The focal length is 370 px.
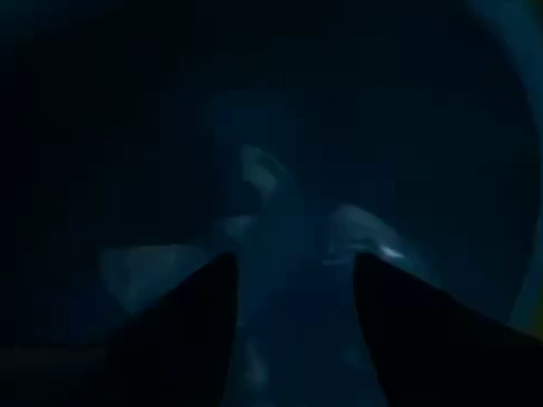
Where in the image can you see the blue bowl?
(449, 148)

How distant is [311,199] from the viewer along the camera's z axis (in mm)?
104

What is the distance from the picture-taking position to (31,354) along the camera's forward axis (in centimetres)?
3.4

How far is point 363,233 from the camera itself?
104mm

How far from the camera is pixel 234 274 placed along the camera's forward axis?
0.307 feet

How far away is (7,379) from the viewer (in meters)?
0.035

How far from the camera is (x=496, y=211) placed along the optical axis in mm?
90

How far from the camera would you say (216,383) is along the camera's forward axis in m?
0.077

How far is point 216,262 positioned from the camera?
95 mm
